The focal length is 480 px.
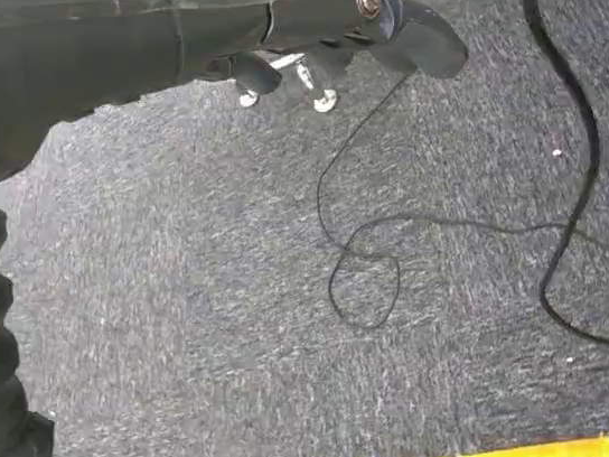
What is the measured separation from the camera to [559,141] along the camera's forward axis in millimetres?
613

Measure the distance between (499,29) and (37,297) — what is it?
1.168 meters

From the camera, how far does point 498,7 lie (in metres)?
0.733

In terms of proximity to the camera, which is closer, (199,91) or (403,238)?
(403,238)

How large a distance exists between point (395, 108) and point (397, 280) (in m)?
0.293

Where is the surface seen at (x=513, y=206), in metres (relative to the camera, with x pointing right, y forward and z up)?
(0.280, 0.621, 0.029)

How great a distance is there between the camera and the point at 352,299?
0.718 metres

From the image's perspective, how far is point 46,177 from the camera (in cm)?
137.5

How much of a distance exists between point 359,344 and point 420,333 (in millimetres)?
93

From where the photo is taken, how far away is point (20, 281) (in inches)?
50.26

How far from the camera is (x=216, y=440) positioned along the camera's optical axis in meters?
0.783

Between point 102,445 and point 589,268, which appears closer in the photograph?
point 589,268

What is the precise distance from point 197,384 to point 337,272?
1.045ft

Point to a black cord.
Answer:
[593, 152]

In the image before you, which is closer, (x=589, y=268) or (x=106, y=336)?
(x=589, y=268)

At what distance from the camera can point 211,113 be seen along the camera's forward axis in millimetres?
1053

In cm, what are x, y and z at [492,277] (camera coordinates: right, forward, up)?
(24.5, 60.9, -6.3)

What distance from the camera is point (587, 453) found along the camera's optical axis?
488 millimetres
